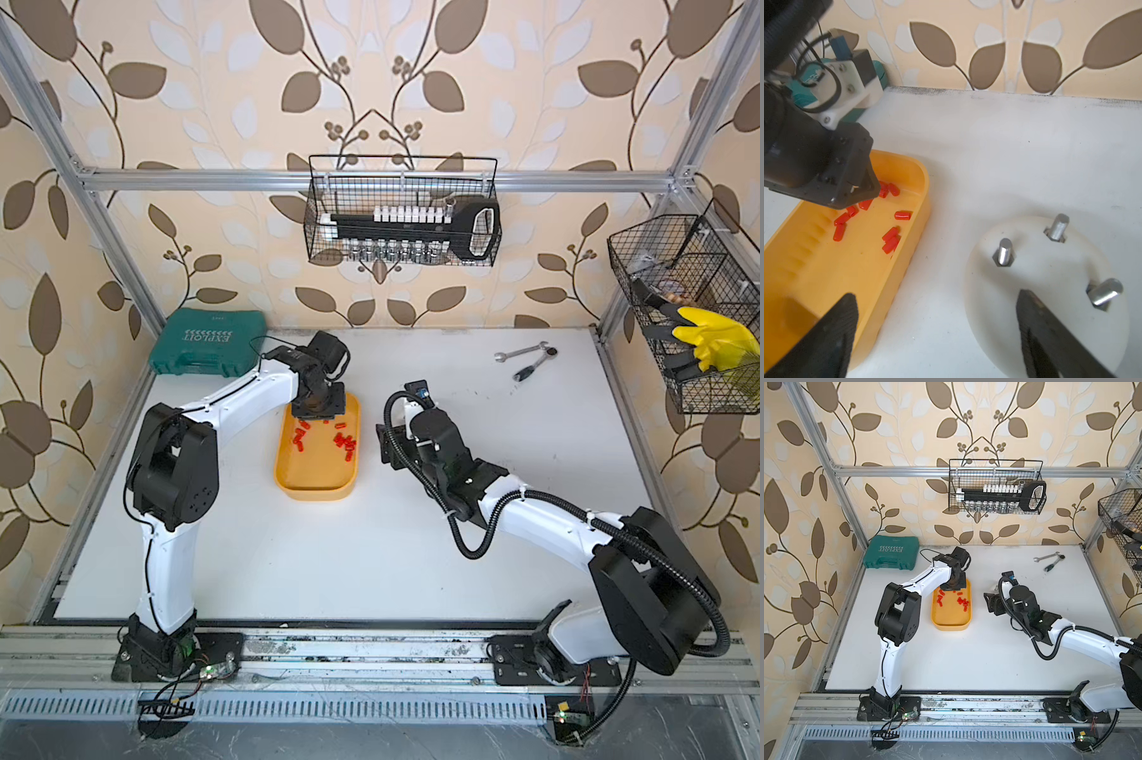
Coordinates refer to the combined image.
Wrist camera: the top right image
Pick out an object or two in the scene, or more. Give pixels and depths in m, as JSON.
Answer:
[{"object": "protruding screws", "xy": [1005, 250], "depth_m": 0.139}, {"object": "white dome", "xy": [1048, 261], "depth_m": 0.143}]

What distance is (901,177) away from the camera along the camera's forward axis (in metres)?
0.318

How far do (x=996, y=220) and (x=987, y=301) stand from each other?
16.2 centimetres

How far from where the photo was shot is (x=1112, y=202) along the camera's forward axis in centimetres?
29.3

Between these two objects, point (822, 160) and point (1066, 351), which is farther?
point (822, 160)

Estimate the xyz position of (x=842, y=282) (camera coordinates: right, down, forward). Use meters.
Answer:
(-0.146, 0.116, 0.269)

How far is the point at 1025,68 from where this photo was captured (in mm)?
428

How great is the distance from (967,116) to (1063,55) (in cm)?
19.2

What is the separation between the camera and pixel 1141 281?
0.240 m

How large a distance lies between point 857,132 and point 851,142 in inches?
0.42

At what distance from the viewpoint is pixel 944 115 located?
44.2 cm

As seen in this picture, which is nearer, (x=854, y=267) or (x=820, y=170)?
(x=820, y=170)

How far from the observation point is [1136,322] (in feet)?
0.724

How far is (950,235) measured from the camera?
0.292 meters

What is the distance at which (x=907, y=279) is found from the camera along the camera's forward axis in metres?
0.265

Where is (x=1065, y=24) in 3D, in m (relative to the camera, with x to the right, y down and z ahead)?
(0.182, -0.253, 0.362)

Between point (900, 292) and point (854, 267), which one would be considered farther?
point (854, 267)

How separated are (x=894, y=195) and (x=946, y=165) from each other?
0.100 metres
